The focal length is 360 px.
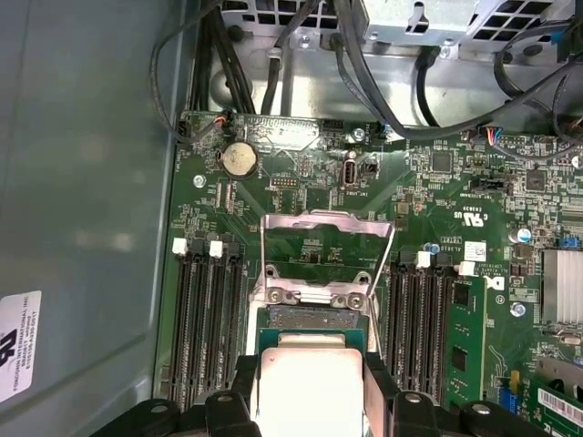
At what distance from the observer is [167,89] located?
204 millimetres

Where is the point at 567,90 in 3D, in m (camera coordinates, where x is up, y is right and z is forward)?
(0.082, 0.173, 0.222)

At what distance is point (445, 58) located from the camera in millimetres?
240

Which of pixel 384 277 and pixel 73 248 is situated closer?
pixel 73 248

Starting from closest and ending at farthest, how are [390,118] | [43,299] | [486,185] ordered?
[43,299] < [390,118] < [486,185]

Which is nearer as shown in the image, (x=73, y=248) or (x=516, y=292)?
(x=73, y=248)

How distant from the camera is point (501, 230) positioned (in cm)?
21.6

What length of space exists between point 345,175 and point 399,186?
3.6 centimetres

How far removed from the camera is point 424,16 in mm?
142

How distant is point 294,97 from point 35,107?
0.536 feet

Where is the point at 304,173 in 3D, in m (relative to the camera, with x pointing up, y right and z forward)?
(0.030, 0.009, 0.220)

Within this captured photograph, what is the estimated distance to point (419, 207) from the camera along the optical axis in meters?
0.217

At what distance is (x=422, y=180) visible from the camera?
21.9 centimetres

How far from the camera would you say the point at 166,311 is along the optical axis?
21.1 cm

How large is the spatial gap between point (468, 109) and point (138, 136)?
0.668 ft

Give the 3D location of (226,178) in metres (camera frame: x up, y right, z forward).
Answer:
(0.026, -0.038, 0.220)

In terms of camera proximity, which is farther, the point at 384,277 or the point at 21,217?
the point at 384,277

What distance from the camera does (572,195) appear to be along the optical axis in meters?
0.218

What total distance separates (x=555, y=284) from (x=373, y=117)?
0.478ft

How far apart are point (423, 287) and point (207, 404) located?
0.147 meters

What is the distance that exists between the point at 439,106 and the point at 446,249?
0.095 metres

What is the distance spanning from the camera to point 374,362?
14.5 cm

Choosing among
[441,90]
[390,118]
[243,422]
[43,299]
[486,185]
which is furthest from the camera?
[441,90]
